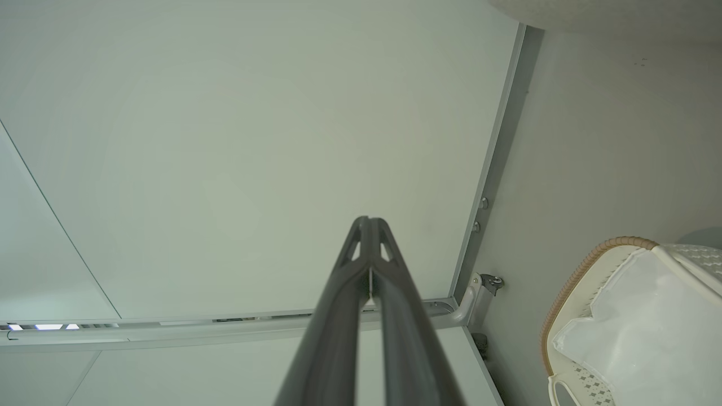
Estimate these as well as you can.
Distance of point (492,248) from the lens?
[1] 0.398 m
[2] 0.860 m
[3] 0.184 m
[2]

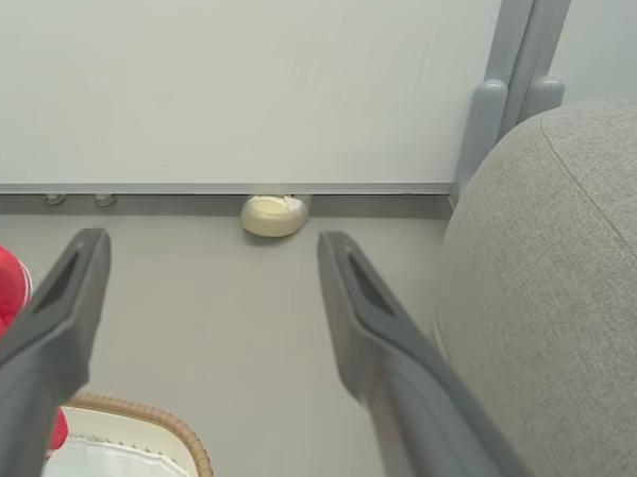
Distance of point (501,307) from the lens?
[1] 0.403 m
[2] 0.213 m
[1]

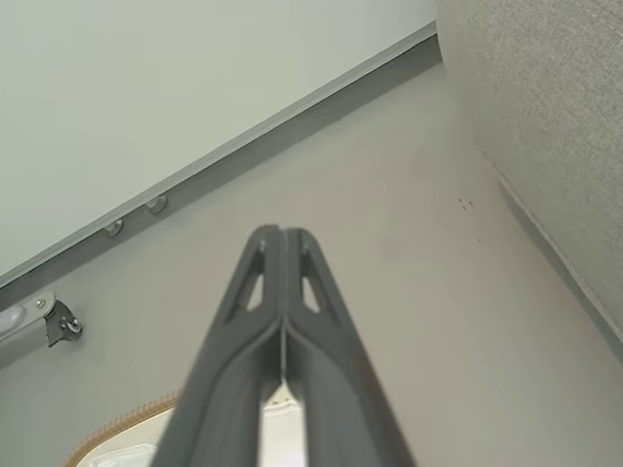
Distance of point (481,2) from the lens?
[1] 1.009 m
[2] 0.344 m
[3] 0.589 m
[2]

